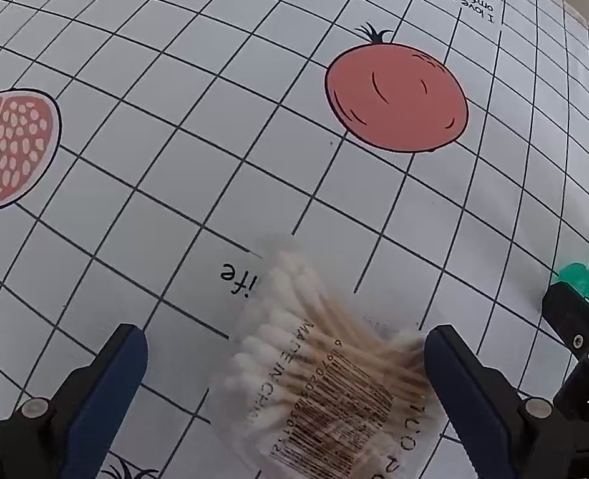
### From where this photo was taken, how far away is the point at (317, 252)? Report lengths in inches.
5.4 inches

### From where this photo was taken, how far away is the point at (320, 300)? Report lengths in inches.
5.0 inches

### From where this photo was taken, how far away is the point at (271, 17)? Report lengths in inches.
6.3 inches

### From where this photo was taken, how far away is the point at (66, 304)? Report lengths in inches.
4.6 inches

### From where this photo was taken, how far away is the point at (143, 219)? Report lengths in inches.
5.1 inches

### From where this photo was taken, how far away is the point at (349, 152)? Report lengths in inches.
5.8 inches

### From the camera, how far is the point at (110, 45)? Report lengths in inches.
5.7 inches

